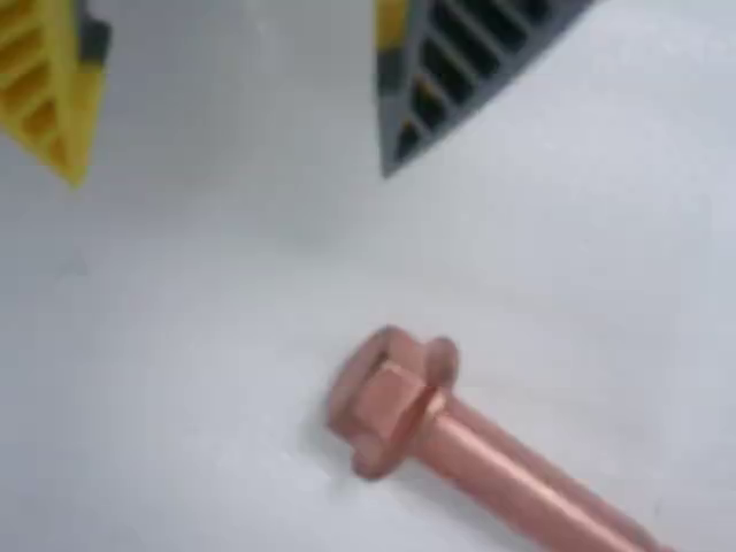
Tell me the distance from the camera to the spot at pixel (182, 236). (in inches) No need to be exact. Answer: 7 in
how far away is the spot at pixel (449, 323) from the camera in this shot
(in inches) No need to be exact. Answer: 6 in
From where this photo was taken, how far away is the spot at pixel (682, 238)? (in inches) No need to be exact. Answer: 6 in
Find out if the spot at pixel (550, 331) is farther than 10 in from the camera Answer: No
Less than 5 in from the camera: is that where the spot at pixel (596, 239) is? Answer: No
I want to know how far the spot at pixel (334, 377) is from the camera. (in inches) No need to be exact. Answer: 6 in
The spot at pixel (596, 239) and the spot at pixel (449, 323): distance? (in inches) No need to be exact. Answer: 2 in
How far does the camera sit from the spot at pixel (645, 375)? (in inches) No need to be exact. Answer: 6 in
